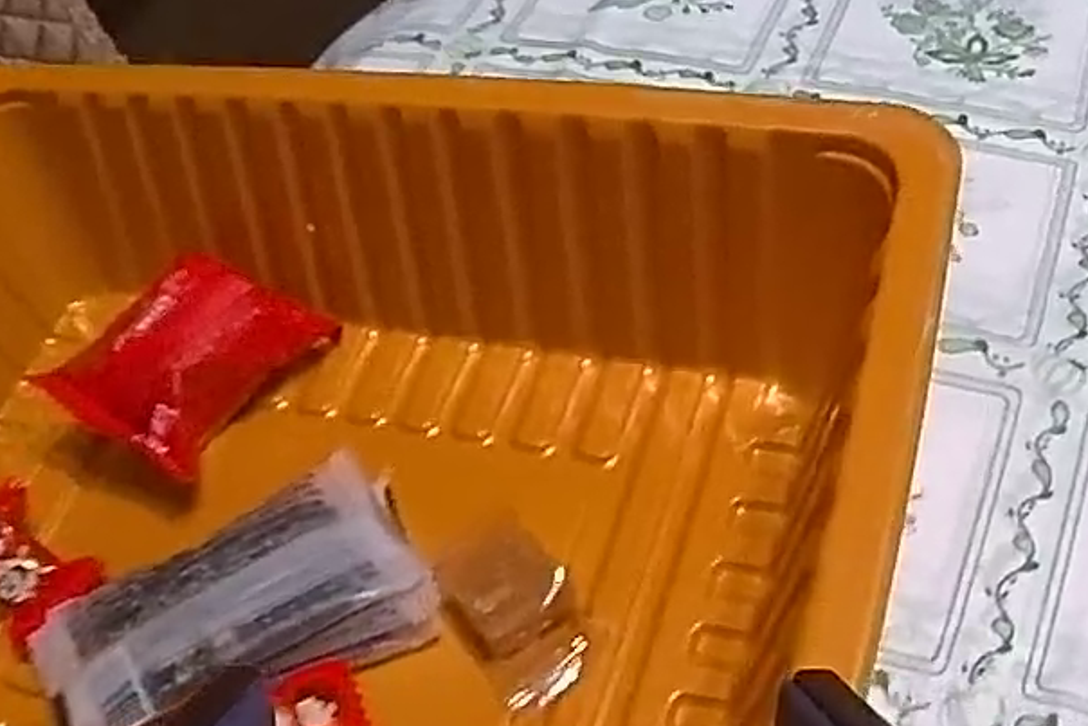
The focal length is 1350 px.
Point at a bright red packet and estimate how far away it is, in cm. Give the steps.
Position in the image: (202, 335)
Endpoints: (106, 437), (257, 282)
Apparent span = √((257 - 106)² + (437 - 282)²) = 216 px
Actual span ≈ 5.4 cm
Distance = focal length × actual span / apparent span = 1350 × 5.4 / 216 = 33.8 cm
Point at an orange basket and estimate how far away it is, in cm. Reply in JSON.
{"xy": [633, 319], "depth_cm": 31.9}
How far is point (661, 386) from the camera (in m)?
0.320
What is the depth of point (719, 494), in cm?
29.8
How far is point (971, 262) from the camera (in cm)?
32.9
